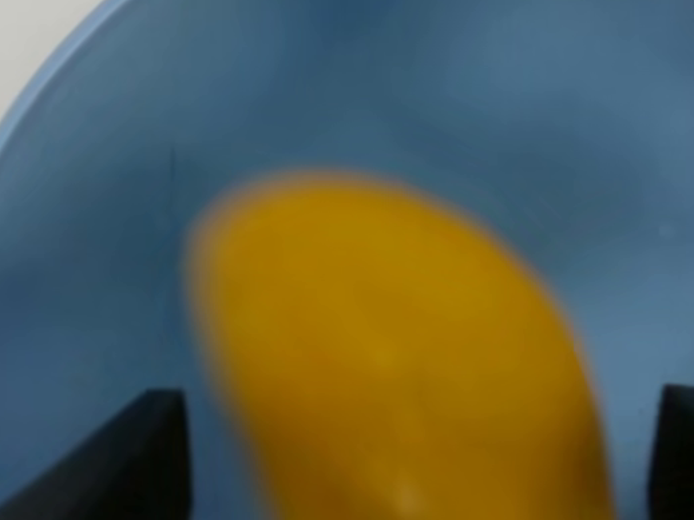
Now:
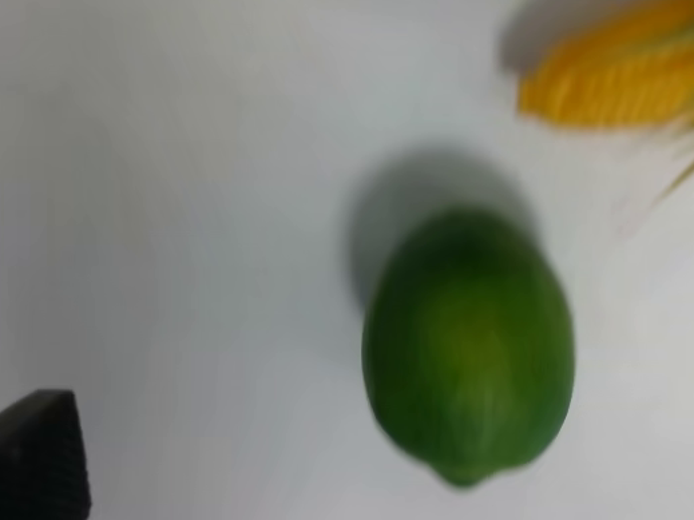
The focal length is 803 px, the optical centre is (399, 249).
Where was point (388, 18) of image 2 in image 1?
out of view
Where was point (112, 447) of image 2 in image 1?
out of view
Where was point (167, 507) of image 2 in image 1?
out of view
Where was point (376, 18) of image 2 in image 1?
out of view
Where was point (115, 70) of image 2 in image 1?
out of view
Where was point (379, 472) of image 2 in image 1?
out of view
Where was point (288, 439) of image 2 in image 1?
out of view
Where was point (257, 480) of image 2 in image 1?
out of view
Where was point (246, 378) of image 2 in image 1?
out of view
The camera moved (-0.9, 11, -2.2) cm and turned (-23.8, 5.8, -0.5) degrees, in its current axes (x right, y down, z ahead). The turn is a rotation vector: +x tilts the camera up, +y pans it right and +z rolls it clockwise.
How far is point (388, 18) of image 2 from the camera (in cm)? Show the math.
In image 1: out of view, so can't triangulate
Depth by eye: about 25.7 cm
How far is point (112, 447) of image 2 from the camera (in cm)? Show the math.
In image 1: out of view, so can't triangulate
Depth by eye: about 31.8 cm
